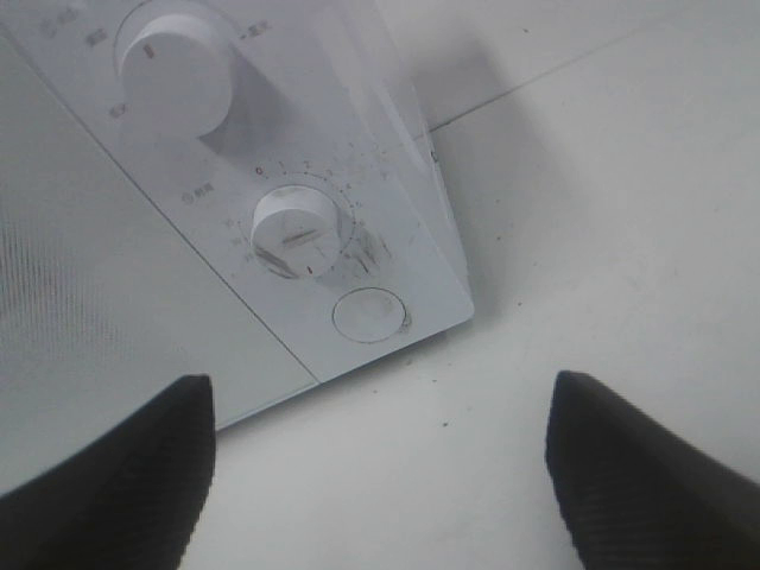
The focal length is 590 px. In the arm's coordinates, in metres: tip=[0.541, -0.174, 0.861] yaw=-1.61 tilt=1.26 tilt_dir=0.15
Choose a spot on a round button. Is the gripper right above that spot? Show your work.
Round button: at (368, 315)
Spot straight below the gripper: below the image
Gap right in the image ≈ -0.054 m
Gap up in the image ≈ 0.129 m
Image right, in the arm's axes = (cos(yaw), sin(yaw)) = (cos(-1.61), sin(-1.61)) = (-0.039, -0.999)
Image up, in the arm's axes = (-sin(yaw), cos(yaw)) = (0.999, -0.039)
Move = gap right · image right + gap up · image up = -0.054 · (-0.039, -0.999) + 0.129 · (0.999, -0.039) = (0.131, 0.049) m
New position = tip + move = (0.541, -0.174) + (0.131, 0.049) = (0.672, -0.125) m
Distance to move = √(0.131² + 0.049²) = 0.140 m
Lined up (within 0.02 m)? 0.140 ≥ 0.02, so no
